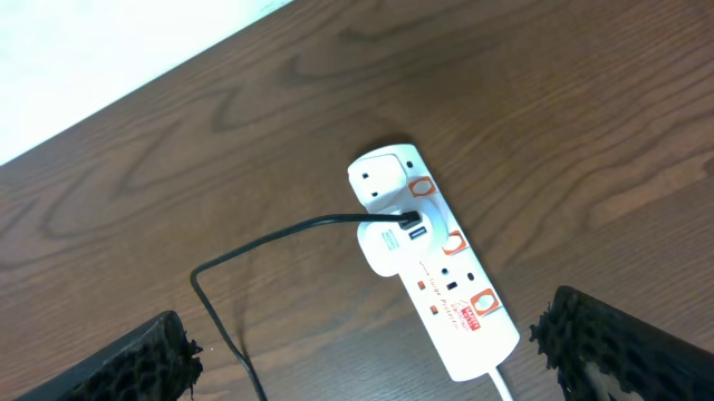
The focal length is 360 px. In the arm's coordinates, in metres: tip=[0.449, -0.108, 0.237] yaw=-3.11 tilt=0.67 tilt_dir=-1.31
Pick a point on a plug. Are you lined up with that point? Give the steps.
Plug: at (397, 244)
Where the gripper would land, going straight down: (402, 294)
Error right in the picture ≈ 0.000 m
Error up in the picture ≈ 0.040 m
Picture right, in the arm's axes = (cos(yaw), sin(yaw)) = (cos(-3.11), sin(-3.11)) = (-1.000, -0.032)
Picture up, in the arm's axes = (-sin(yaw), cos(yaw)) = (0.032, -1.000)
Move = error right × picture right + error up × picture up = 0.000 × (-1.000, -0.032) + 0.040 × (0.032, -1.000) = (0.001, -0.040) m
Goal = tip + move = (0.449, -0.108) + (0.001, -0.040) = (0.450, -0.148) m
Distance to move = √(0.001² + (-0.040)²) = 0.040 m
Lined up (within 0.02 m)? 0.040 ≥ 0.02, so no
